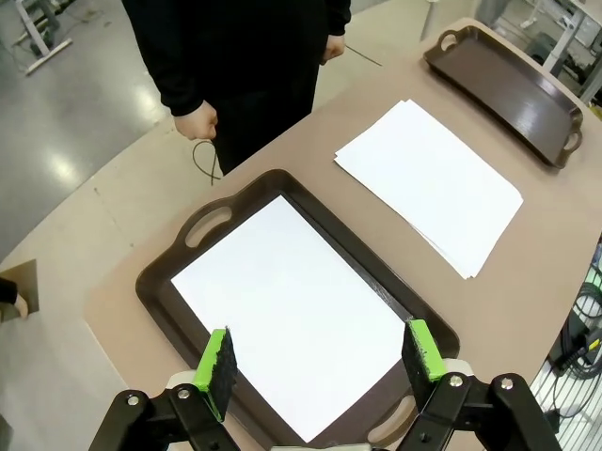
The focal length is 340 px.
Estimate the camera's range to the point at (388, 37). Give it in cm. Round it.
197
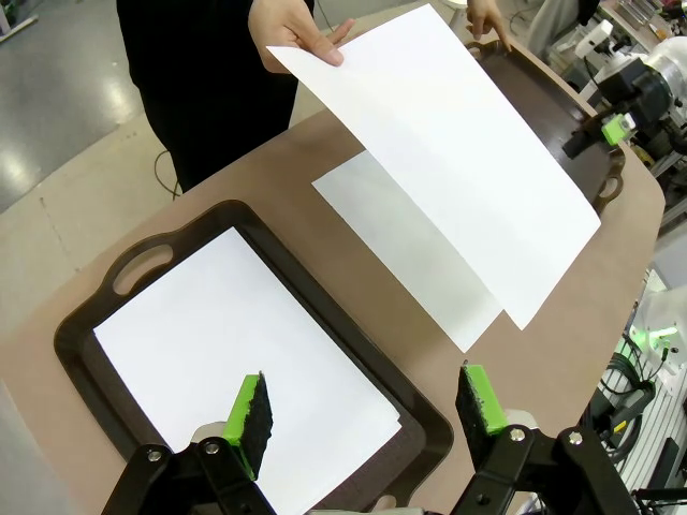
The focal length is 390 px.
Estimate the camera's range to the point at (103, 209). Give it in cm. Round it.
130
